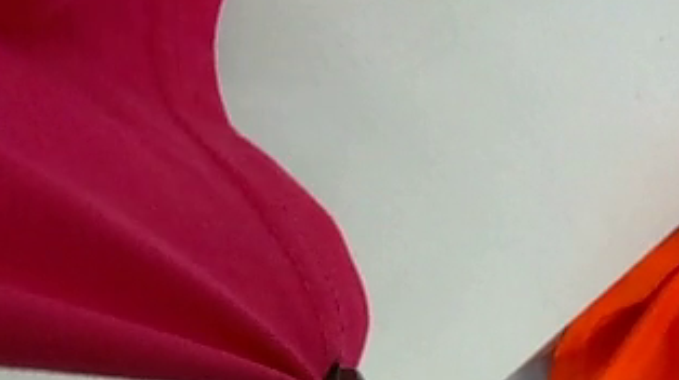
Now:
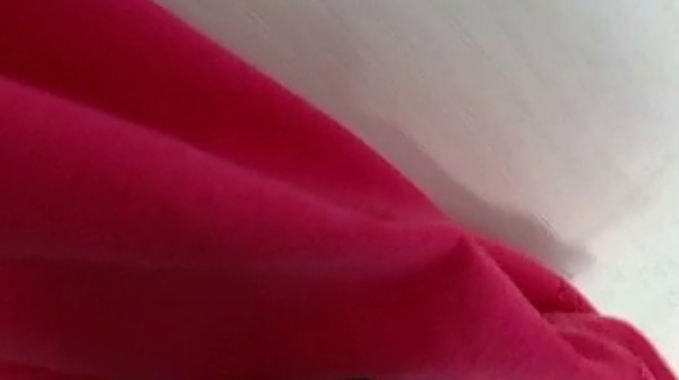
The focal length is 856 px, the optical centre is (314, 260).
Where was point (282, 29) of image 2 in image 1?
out of view
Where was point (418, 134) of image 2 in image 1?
out of view
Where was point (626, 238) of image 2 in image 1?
out of view
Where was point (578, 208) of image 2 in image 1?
out of view
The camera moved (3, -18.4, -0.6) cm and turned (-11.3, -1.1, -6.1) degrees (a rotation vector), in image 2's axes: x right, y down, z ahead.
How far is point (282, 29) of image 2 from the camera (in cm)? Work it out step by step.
In image 1: out of view, so can't triangulate
Estimated depth ≈ 8.9 cm
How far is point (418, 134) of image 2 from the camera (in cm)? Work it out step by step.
In image 1: out of view, so can't triangulate
Estimated depth ≈ 11.0 cm
